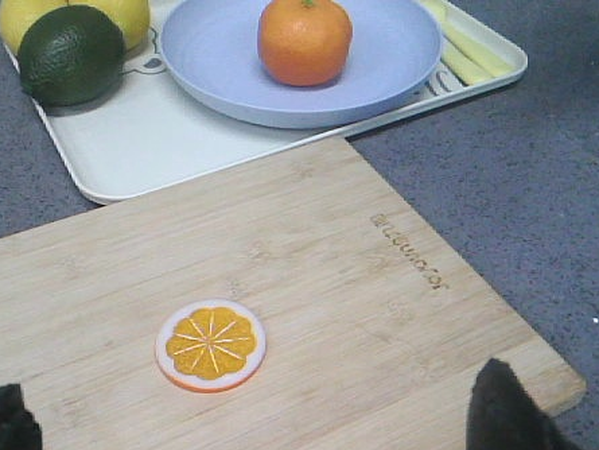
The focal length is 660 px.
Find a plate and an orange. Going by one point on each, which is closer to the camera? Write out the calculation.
Plate: pixel (207, 34), depth ≈ 59.2 cm
Orange: pixel (303, 34), depth ≈ 48.6 cm
Depths: 48.6 < 59.2
Closer: orange
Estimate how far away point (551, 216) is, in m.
0.429
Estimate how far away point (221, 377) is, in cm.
32.9
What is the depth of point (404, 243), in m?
0.396
